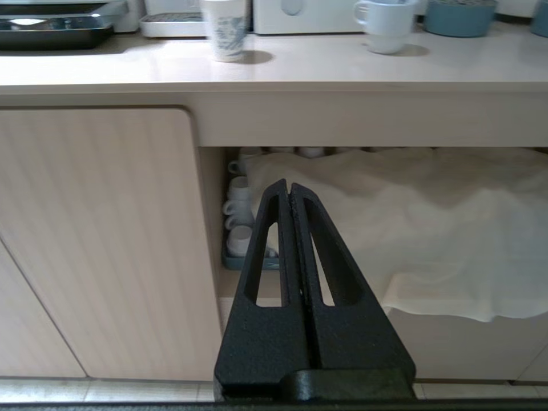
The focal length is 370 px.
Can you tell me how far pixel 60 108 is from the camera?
538 millimetres

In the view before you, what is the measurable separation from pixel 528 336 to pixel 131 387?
1065 mm

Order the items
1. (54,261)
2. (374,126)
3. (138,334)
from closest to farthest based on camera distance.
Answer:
1. (374,126)
2. (54,261)
3. (138,334)

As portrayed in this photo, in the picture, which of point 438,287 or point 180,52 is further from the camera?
point 438,287

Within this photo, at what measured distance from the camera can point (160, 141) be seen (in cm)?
56.9

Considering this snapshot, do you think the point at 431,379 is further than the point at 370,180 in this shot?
Yes

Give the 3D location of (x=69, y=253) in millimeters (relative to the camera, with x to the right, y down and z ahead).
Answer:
(-411, 95, 721)

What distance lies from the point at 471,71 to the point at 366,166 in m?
0.324

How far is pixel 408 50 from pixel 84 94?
0.528 meters

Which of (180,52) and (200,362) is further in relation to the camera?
(200,362)

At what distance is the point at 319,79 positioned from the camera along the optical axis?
52.9cm

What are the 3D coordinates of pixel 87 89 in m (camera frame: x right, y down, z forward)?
(-0.272, -0.168, 0.525)

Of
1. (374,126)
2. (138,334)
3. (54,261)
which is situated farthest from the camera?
(138,334)

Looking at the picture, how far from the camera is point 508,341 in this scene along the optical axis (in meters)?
0.934

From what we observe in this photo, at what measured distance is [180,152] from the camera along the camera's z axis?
0.581m

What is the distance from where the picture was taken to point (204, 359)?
958mm

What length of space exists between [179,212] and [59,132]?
0.228 meters

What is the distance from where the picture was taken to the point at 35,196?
2.084ft

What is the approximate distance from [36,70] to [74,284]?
44.5 centimetres

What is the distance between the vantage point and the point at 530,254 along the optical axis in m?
0.844

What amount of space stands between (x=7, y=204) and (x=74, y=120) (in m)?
0.246

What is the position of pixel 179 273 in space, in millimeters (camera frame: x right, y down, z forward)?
(-196, 139, 756)

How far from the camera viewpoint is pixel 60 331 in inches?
35.21
